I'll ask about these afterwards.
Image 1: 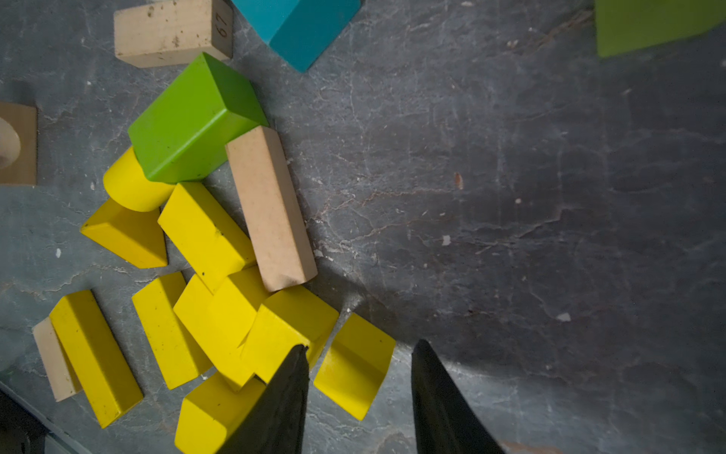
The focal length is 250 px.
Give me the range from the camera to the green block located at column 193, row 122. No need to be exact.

0.12 m.

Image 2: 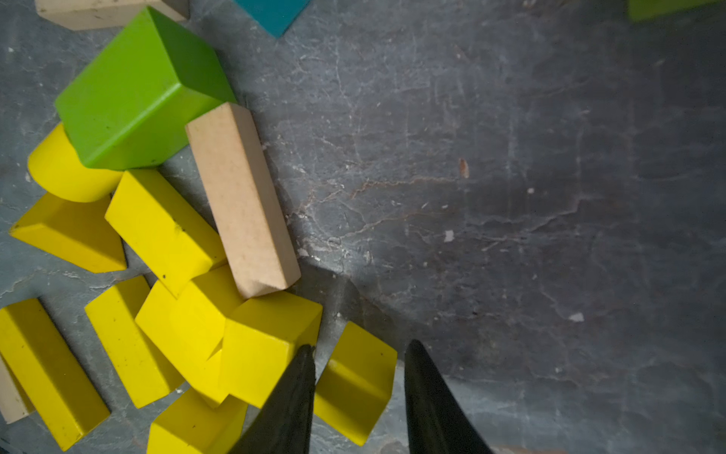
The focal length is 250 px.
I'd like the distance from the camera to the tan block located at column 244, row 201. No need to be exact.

0.11 m.

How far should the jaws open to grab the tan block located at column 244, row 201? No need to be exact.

0.03 m.

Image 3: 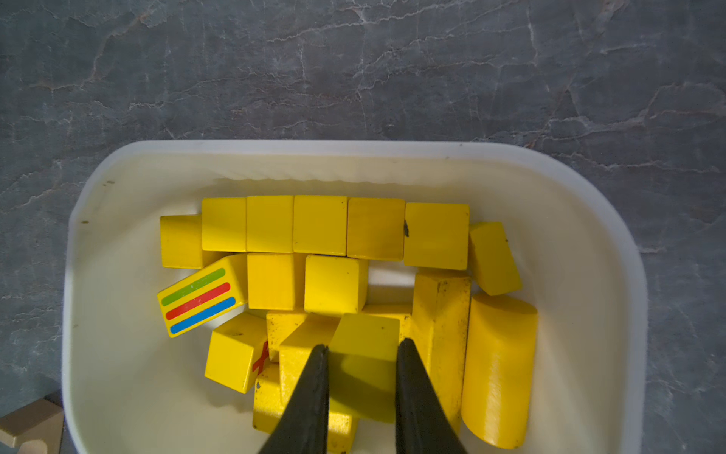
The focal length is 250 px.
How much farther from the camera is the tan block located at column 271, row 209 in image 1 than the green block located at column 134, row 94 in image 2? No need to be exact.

0.03 m.

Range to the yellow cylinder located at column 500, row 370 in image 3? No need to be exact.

0.12 m.

